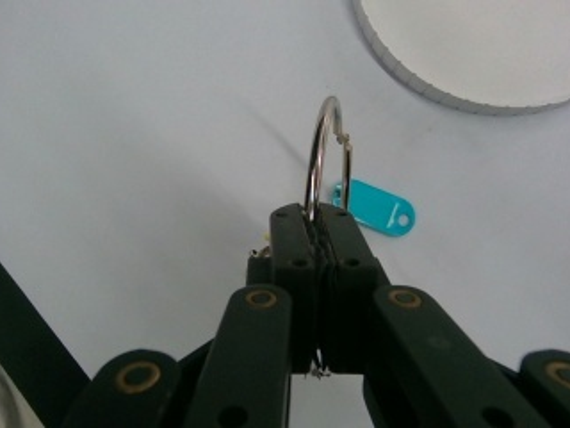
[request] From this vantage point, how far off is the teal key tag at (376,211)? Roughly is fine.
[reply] 218 millimetres
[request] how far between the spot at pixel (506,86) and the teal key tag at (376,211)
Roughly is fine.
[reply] 92 millimetres
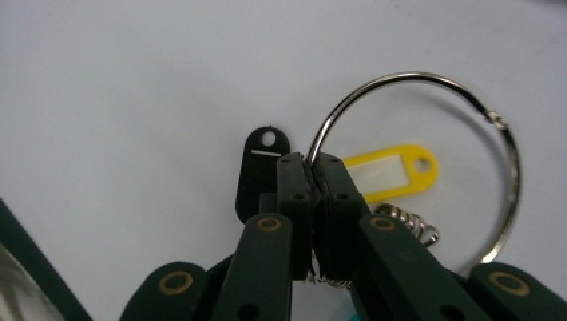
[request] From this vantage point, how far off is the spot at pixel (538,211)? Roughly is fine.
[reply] 116 millimetres
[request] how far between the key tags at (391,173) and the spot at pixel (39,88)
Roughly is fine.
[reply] 200 millimetres
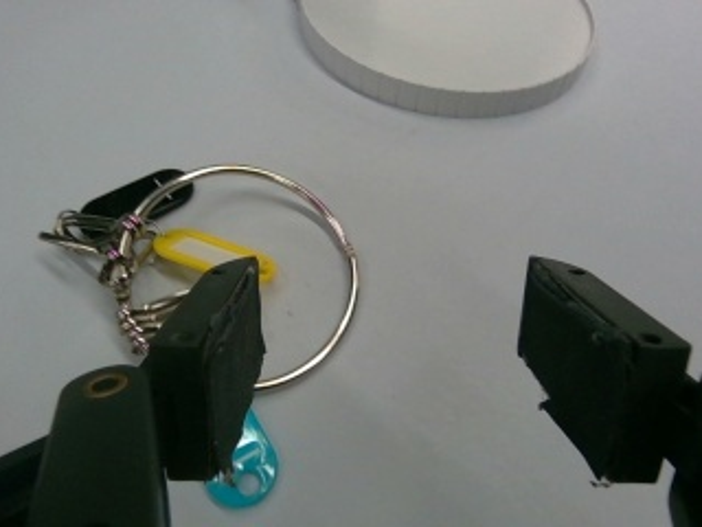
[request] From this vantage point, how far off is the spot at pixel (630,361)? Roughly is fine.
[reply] 68 millimetres
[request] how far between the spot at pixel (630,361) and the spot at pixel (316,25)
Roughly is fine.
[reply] 239 millimetres
